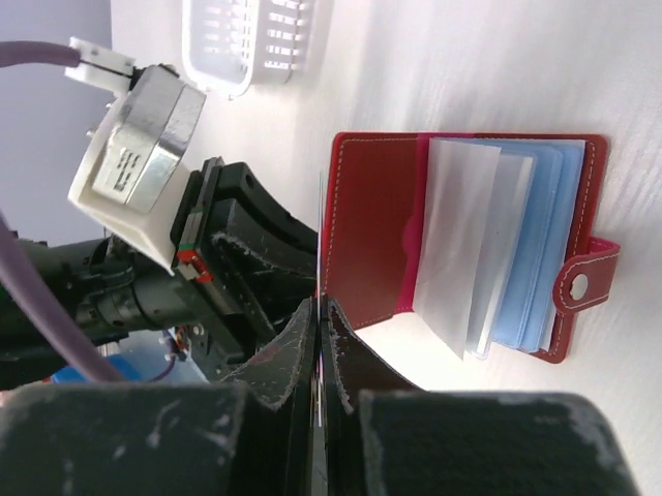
the spot at pixel (109, 212) vs the spot at pixel (293, 19) closest: The spot at pixel (109, 212).
line length the spot at pixel (137, 238) to the spot at pixel (293, 19): 8 in.
camera range to the spot at pixel (282, 137): 12 in.
the spot at pixel (238, 352) camera depth: 9 in.
the spot at pixel (137, 238) depth value: 6 in.
